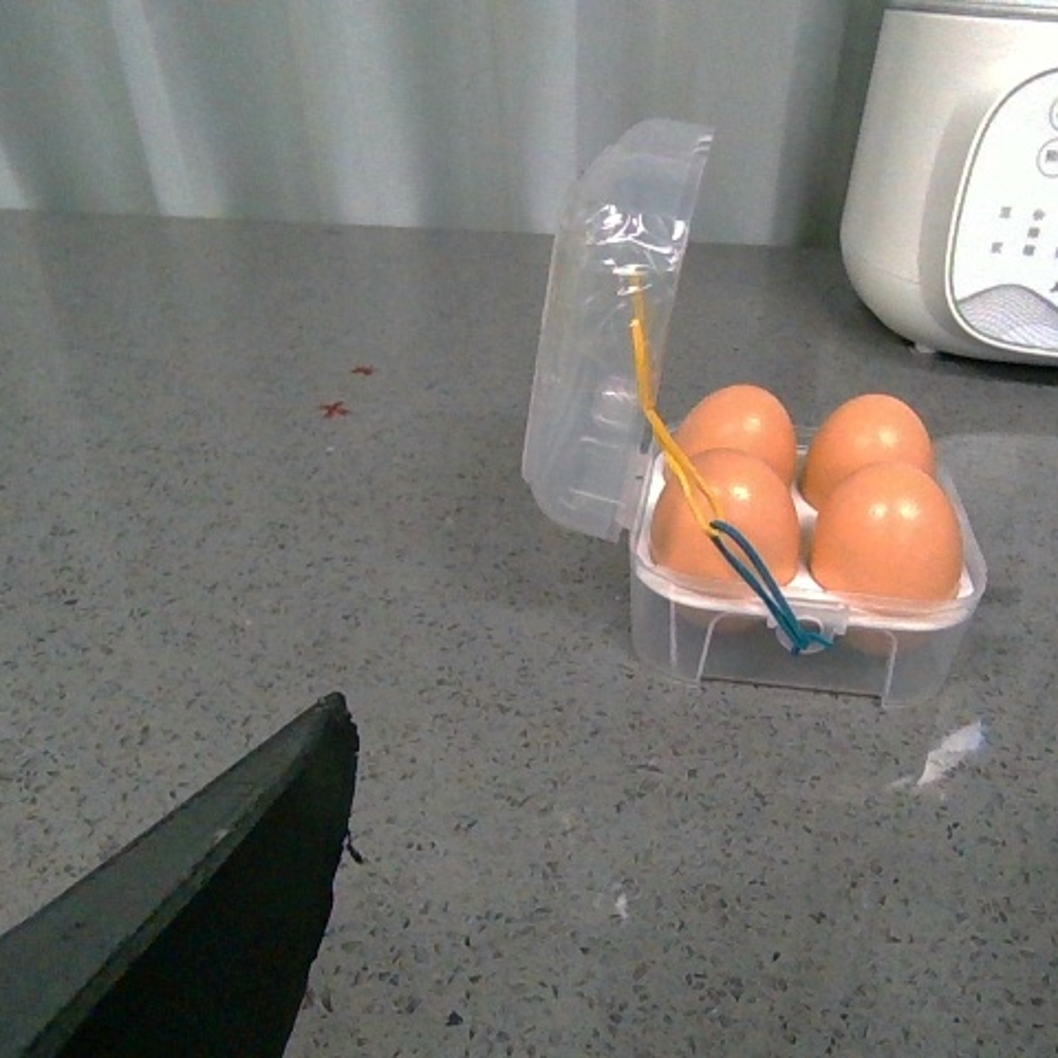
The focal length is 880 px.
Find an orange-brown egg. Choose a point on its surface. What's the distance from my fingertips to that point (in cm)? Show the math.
Where the fingertips would meet: at (713, 728), depth ≈ 10.2 cm
Orange-brown egg: at (873, 428), depth ≈ 26.9 cm
Forward = object depth − fingertip depth = 26.9 − 10.2 = 16.7 cm
Right of the fingertips ≈ 6.4 cm
Down from the fingertips ≈ -5.6 cm
Distance = √(forward² + right² + down²) = √(16.7² + 6.4² + (-5.6)²) = 18.7 cm
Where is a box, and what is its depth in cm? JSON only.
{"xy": [596, 479], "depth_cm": 23.8}
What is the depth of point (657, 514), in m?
0.25
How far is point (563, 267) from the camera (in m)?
0.22
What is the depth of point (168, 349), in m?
0.45
